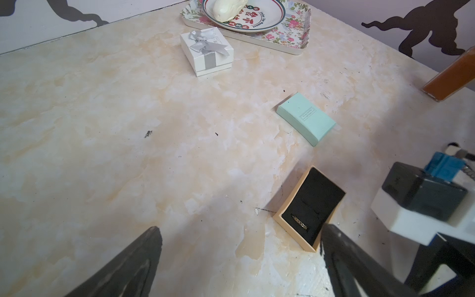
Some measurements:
Q1. Give the horizontal offset in the image from the fingertips to the box at (206,61). I need it in centimeters. Just the number. Positive means left.
A1. +5.6

Q2. Say how far the tool tip is from the silver ribbon bow at (205,46). I need it in centimeters. Just the number.
A2. 28.5

Q3. Would the jaws have to travel up or down in the wrist-cam image to be aimed directly at the box at (206,61)?
A3. up

Q4. Compute the distance along the gripper's forward axis from the finger tips to the box at (206,61). I need it in centimeters. Just the number.
A4. 25.3

